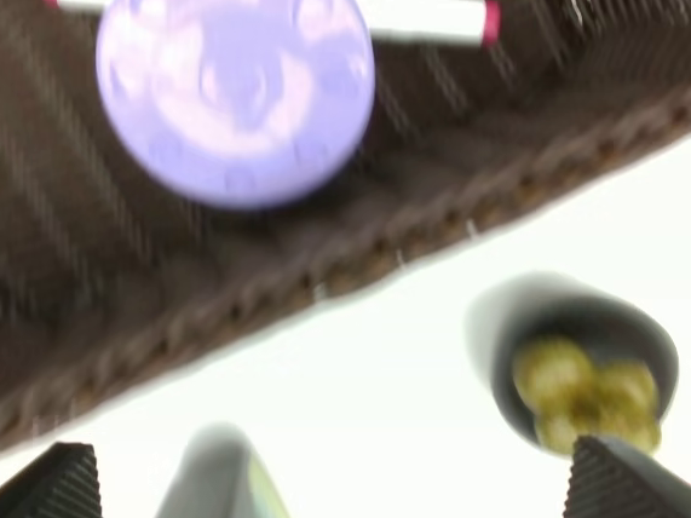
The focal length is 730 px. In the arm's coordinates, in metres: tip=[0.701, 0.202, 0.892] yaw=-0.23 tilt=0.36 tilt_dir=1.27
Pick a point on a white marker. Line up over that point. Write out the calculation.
White marker: at (396, 13)
Going straight down, the gripper lands at: (306, 348)
Gap right in the image ≈ 0.030 m
Gap up in the image ≈ 0.116 m
Image right, in the arm's axes = (cos(yaw), sin(yaw)) = (cos(-0.23), sin(-0.23)) = (0.974, -0.228)
Image up, in the arm's axes = (-sin(yaw), cos(yaw)) = (0.228, 0.974)
Move = gap right * image right + gap up * image up = 0.030 * (0.974, -0.228) + 0.116 * (0.228, 0.974) = (0.056, 0.106) m
Target = tip + move = (0.701, 0.202) + (0.056, 0.106) = (0.757, 0.308) m
Distance to move = sqrt(0.056^2 + 0.106^2) = 0.120 m
Lined up to begin with (within 0.02 m)? 0.120 >= 0.02, so no
